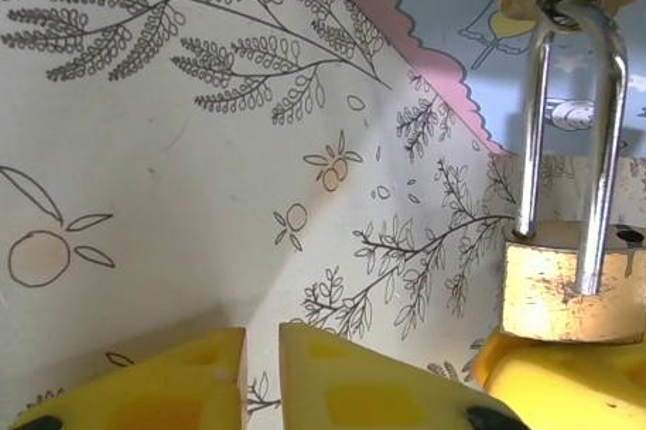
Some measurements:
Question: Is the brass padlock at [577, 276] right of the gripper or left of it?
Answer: Right.

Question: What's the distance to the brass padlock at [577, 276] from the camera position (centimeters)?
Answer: About 10.7 centimeters.

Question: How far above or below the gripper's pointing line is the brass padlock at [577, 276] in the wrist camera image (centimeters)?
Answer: 0.3 centimeters up.

